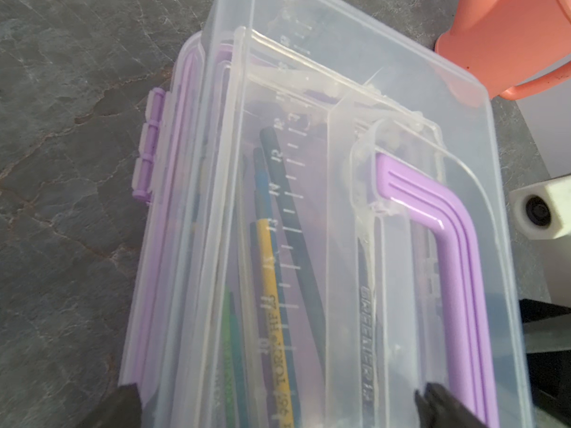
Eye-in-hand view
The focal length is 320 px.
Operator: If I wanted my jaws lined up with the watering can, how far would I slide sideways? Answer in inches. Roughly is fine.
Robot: right 10 inches
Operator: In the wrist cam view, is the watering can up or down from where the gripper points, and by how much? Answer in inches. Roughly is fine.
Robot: up 5 inches
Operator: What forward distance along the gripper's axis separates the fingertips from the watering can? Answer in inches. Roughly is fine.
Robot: about 11 inches
